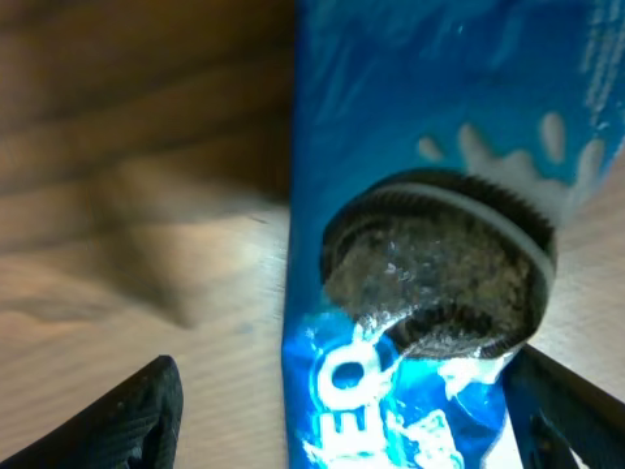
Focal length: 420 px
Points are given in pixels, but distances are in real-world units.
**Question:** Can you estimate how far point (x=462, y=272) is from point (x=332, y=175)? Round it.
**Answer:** 3 centimetres.

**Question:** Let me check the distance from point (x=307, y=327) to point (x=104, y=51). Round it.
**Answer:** 6 centimetres.

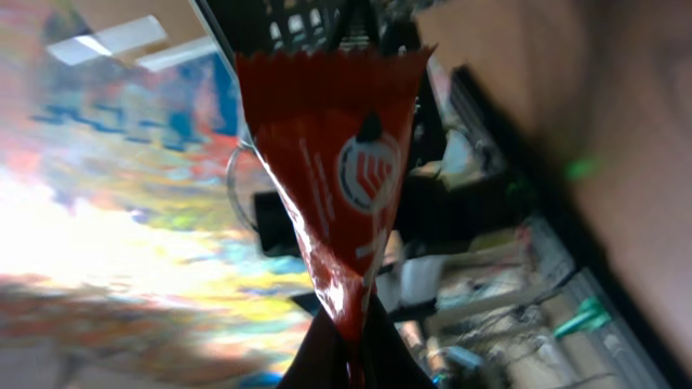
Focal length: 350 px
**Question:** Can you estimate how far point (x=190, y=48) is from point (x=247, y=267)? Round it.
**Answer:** 104 centimetres.

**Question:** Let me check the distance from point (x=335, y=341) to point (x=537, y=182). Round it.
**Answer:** 36 centimetres.

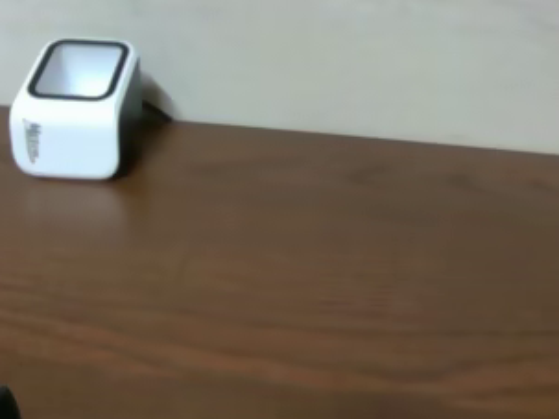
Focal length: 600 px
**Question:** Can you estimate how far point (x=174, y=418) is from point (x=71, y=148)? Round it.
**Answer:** 28 centimetres.

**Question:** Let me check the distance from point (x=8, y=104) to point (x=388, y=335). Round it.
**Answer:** 49 centimetres.

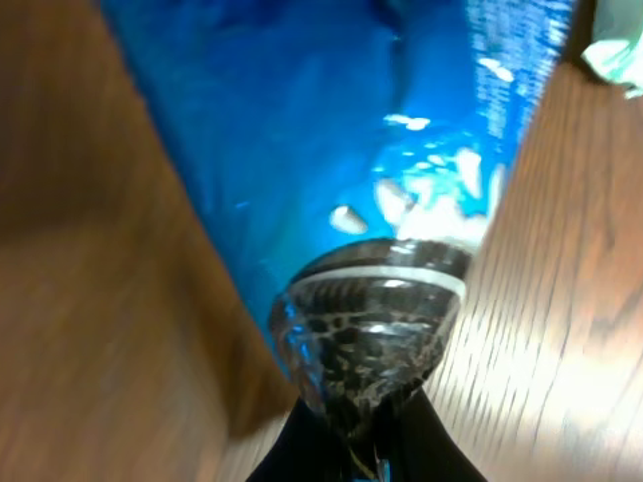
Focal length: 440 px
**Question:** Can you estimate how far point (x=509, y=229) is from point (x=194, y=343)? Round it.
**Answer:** 17 centimetres.

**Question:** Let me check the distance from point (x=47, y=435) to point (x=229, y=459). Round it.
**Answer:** 7 centimetres.

